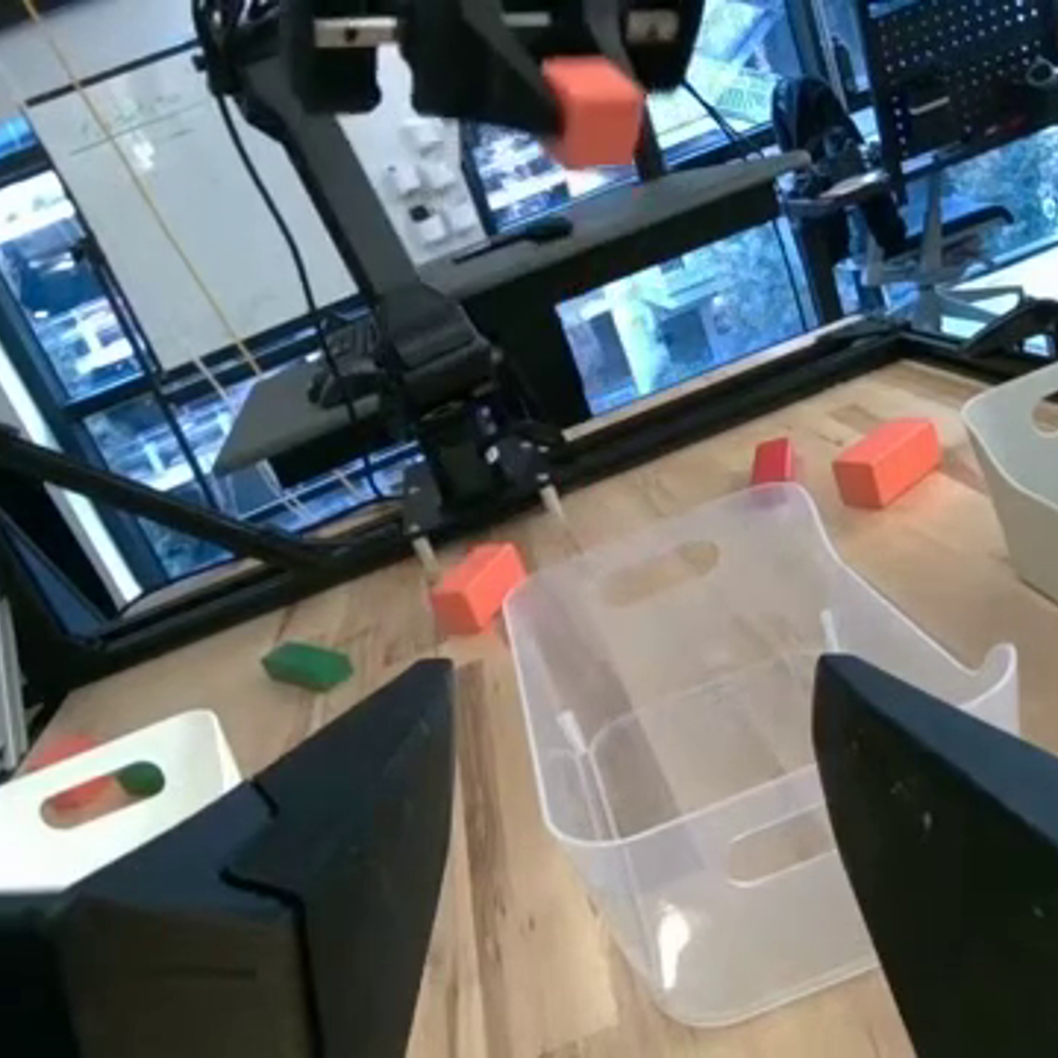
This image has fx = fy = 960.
Prompt: Can you estimate how wide the orange-red block @ (601, 98) actually is, in millimeters? No need to be exact. Tell me briefly.
Response: The real-world width of the orange-red block @ (601, 98) is close to 31mm.

Prompt: I want to know how far the orange-red block @ (601, 98) is from the camera. Give it in millimeters. No need to be exact. Tell me briefly.
Response: The depth of the orange-red block @ (601, 98) is 331mm.

Prompt: What distance is there between the orange block @ (880, 468) and the red block @ (777, 459), in millimeters? No need to be exact. Tell me briefly.
Response: The vector from the orange block @ (880, 468) to the red block @ (777, 459) has a length of 100mm.

